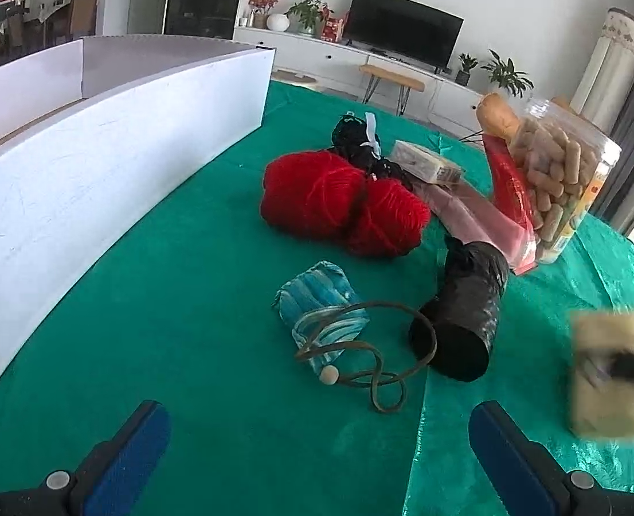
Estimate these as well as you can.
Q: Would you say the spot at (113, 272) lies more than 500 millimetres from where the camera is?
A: nope
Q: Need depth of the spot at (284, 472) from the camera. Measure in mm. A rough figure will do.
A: 130 millimetres
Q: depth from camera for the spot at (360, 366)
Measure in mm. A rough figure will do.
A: 182 millimetres
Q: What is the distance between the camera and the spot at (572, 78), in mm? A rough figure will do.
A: 2069 millimetres
